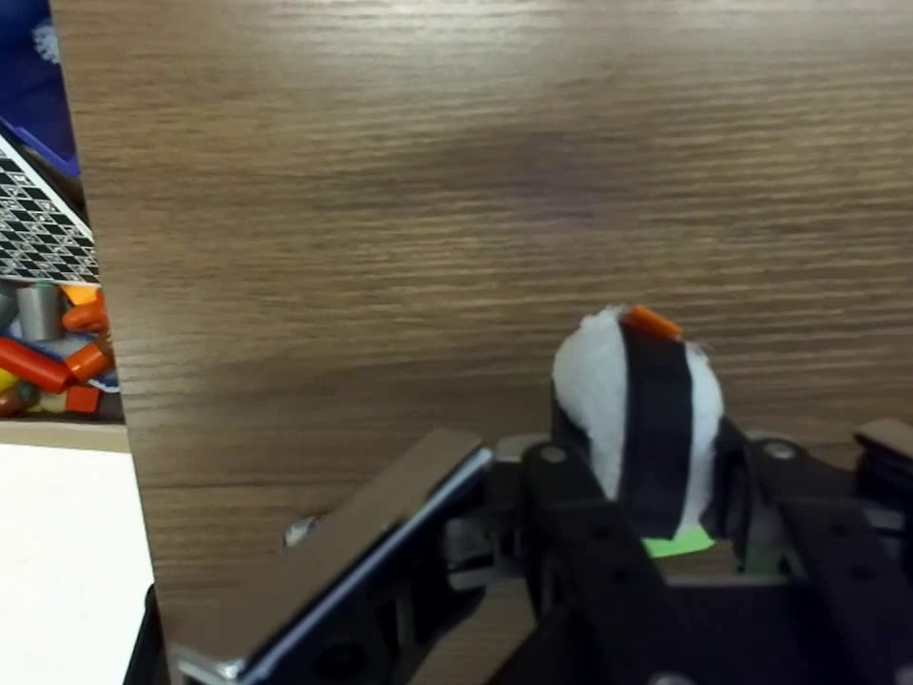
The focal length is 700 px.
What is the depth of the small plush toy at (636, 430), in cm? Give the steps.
True size: about 3.6 cm
Edges: (553, 430), (717, 430)
Size in the image = 717 - 553 = 164 px
Distance = focal length * true size / size in the image = 700 * 3.6 / 164 = 15.4 cm
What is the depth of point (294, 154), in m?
0.205
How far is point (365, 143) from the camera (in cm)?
20.4
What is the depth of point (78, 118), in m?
0.204
